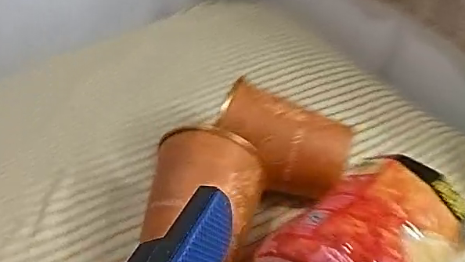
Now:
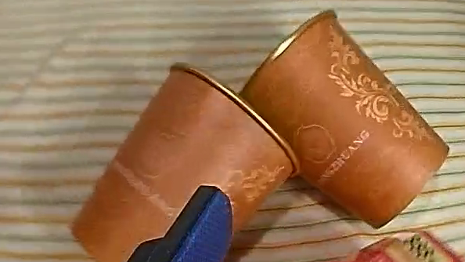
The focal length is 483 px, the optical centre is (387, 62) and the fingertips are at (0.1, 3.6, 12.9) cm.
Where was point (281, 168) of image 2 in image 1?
[258, 171]
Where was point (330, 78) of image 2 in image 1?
[263, 107]
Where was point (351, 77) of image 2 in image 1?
[275, 103]
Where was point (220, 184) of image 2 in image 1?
[218, 185]
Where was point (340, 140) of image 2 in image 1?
[286, 141]
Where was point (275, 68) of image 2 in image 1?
[226, 117]
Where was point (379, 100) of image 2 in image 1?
[298, 111]
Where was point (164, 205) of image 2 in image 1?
[174, 213]
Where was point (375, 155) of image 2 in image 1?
[311, 142]
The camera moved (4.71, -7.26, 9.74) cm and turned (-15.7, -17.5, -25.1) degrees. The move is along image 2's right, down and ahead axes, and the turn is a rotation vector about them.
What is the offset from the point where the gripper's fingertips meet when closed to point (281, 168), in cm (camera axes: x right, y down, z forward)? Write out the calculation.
Match in image 1: (258, 171)
Lens distortion: small
Corrected for the turn = (258, 171) rotated by (15.7, 17.5, 25.1) degrees = (402, 8)
Shift in y = 8 - 168 = -160 px
Pixels from centre = 8 - 62 = -54 px
Depth = (focal length · move down - pixels from centre · move ahead) / shift = (483 · (-7.26) - (-54) · 9.74) / (-160) = (-3506.58 - (-525.96)) / (-160) = -2980.62 / (-160) = 18.6 cm
Right of the camera ≈ -4.2 cm
Down from the camera ≈ 4.2 cm
Offset = (right, down, depth) - fingertips = (-4.2, 4.2, 18.6) - (0.1, 3.6, 12.9) = (-4.3, 0.6, 5.7) cm
Between the fingers? no
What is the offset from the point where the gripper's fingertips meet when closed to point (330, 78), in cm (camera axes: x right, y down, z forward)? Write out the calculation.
Match in image 1: (263, 107)
Lens distortion: small
Corrected for the turn = (263, 107) rotated by (15.7, 17.5, 25.1) degrees = (430, -47)
Shift in y = -47 - 78 = -125 px
Pixels from centre = -47 - 62 = -109 px
Depth = (focal length · move down - pixels from centre · move ahead) / shift = (483 · (-7.26) - (-109) · 9.74) / (-125) = (-3506.58 - (-1061.66)) / (-125) = -2444.92 / (-125) = 19.6 cm
Right of the camera = (x - centre x) · depth / focal length = (330 - 387) · 19.6 / 483 = -2.3 cm
Down from the camera = (y - centre y) · depth / focal length = (78 - 62) · 19.6 / 483 = 0.6 cm
Offset = (right, down, depth) - fingertips = (-2.3, 0.6, 19.6) - (0.1, 3.6, 12.9) = (-2.4, -3.0, 6.7) cm
Between the fingers? no
